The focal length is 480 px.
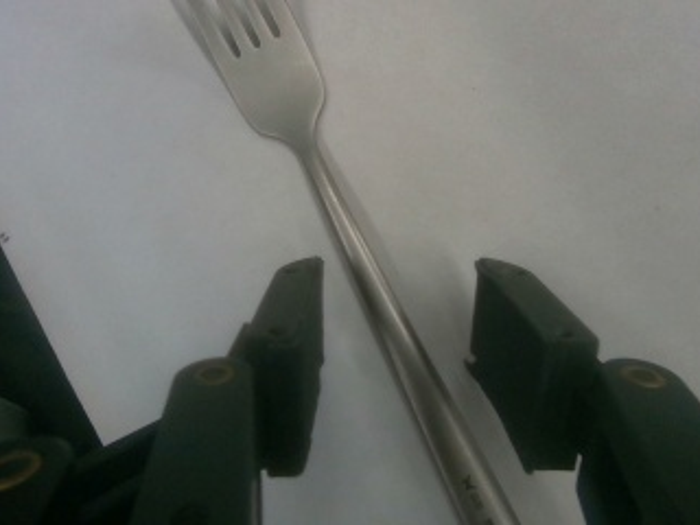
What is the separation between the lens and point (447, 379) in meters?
0.119

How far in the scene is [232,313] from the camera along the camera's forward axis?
4.94 inches

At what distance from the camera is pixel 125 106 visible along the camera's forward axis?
131 mm

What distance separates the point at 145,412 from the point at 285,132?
8.3 centimetres

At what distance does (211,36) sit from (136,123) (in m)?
0.031

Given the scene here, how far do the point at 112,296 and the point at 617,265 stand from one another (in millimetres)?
131

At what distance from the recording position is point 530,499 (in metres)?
0.115

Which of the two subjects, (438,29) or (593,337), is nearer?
(593,337)

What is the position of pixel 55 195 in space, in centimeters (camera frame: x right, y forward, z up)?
(-8.2, 13.2, 1.9)

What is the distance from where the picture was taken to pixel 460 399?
4.66 inches

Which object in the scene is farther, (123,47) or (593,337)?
(123,47)

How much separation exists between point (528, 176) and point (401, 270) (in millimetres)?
40

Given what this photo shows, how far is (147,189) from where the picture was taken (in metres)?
0.130

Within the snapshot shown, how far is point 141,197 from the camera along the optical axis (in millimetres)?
130

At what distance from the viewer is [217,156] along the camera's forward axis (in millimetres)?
128

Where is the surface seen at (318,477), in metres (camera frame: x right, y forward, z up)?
(-0.008, 0.121, -0.055)
